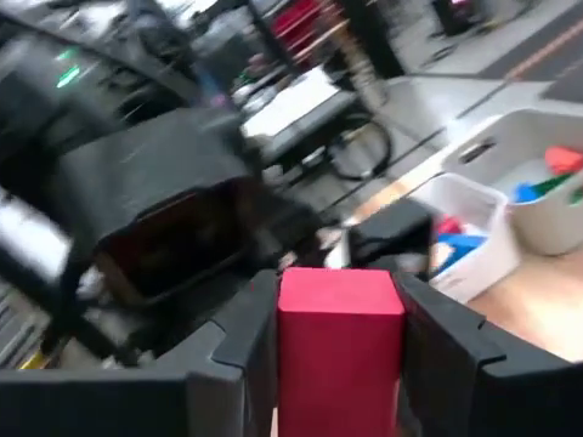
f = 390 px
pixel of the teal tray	no teal tray in view
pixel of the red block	(338, 340)
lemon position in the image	no lemon in view
